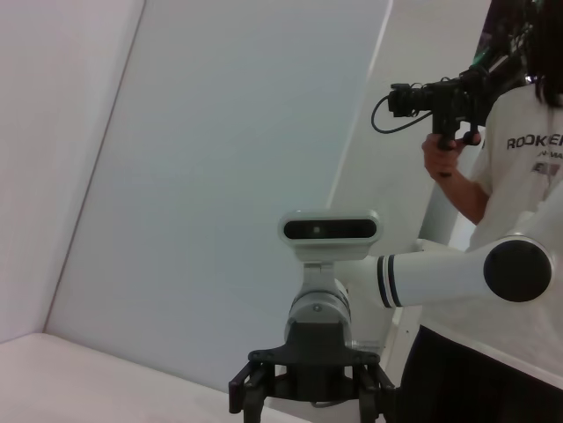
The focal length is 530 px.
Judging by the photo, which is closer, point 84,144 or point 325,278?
point 325,278

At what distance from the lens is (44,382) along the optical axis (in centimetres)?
69.9

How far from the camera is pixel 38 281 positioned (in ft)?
2.676

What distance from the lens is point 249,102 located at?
881 mm

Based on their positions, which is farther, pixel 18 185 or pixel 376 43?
pixel 376 43

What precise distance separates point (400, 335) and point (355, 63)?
43.53 inches

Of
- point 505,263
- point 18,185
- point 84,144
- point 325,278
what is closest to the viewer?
point 325,278

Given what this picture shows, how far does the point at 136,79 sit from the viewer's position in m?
0.883

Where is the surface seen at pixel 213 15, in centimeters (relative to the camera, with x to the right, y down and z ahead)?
(-10.2, -32.5, 88.3)

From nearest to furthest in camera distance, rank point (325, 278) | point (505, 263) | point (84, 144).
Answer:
point (325, 278) < point (505, 263) < point (84, 144)

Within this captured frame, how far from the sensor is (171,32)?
883 millimetres

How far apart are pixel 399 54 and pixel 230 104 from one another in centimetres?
136.0

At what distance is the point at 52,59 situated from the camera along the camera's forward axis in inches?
26.86

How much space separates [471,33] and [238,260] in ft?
5.274

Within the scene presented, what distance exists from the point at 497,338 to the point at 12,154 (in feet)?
2.511

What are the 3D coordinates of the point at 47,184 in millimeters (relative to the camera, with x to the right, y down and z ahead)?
(-319, -41, 755)

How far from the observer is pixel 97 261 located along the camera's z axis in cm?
87.9

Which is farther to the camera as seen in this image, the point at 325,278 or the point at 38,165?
the point at 38,165

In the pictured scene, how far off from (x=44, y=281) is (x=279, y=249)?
1.209 ft

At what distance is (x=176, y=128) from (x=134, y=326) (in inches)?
13.01

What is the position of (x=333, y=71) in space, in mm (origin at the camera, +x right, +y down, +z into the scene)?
(96, -233, 883)

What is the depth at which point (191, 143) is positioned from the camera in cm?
88.1

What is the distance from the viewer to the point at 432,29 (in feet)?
6.719
